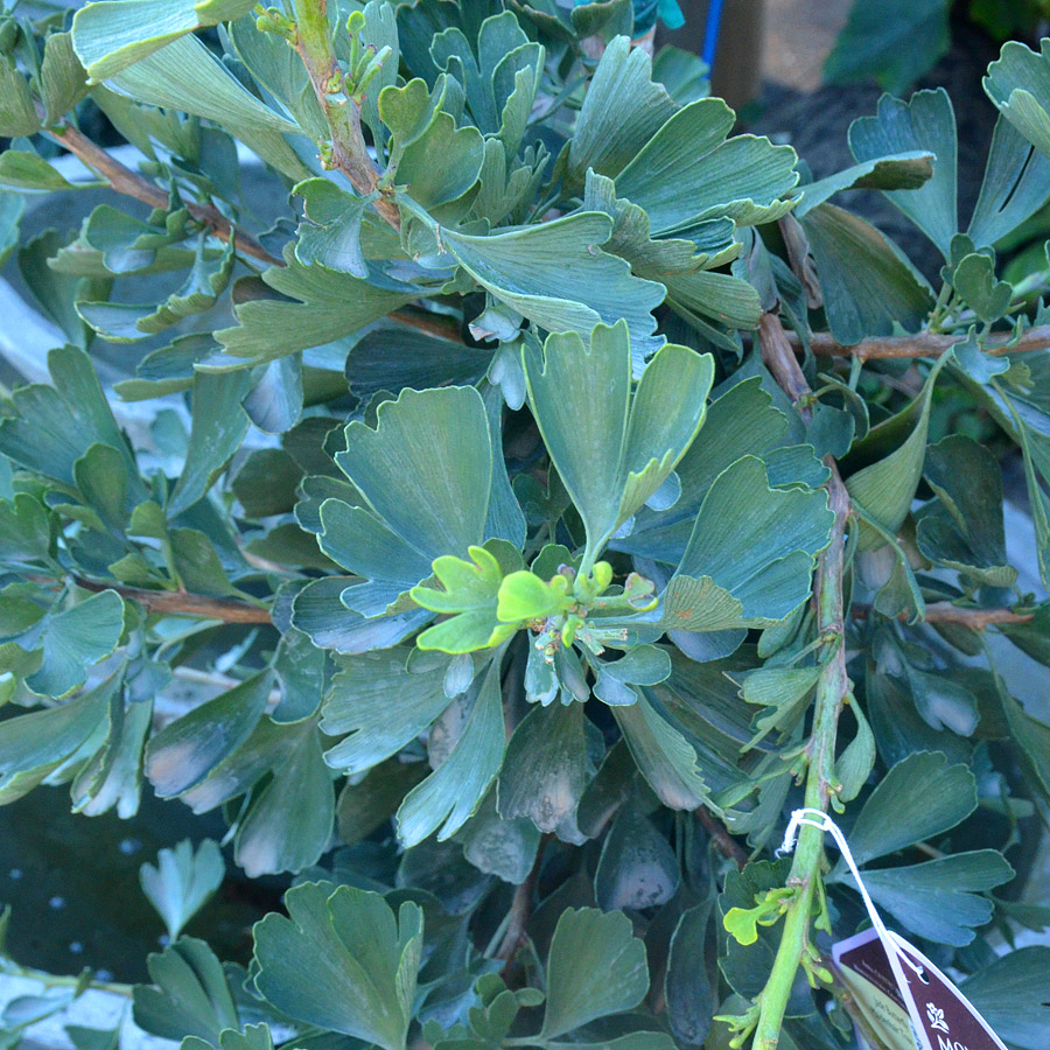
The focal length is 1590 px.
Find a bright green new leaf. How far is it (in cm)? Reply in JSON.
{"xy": [469, 599], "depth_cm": 35.3}
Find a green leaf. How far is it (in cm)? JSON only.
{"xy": [615, 420], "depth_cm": 37.8}
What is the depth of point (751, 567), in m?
0.409
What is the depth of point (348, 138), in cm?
39.0
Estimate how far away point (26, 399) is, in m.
0.536
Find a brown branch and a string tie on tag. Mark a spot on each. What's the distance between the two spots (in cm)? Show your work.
Brown branch: pixel (154, 191), depth ≈ 53.7 cm
String tie on tag: pixel (851, 862), depth ≈ 43.3 cm
Gap across the image ≈ 29.6 cm
Depth gap = 53.7 - 43.3 = 10.4 cm
Distance = √(gap across the image² + depth gap²) = √(29.6² + 10.4²) = 31.4 cm
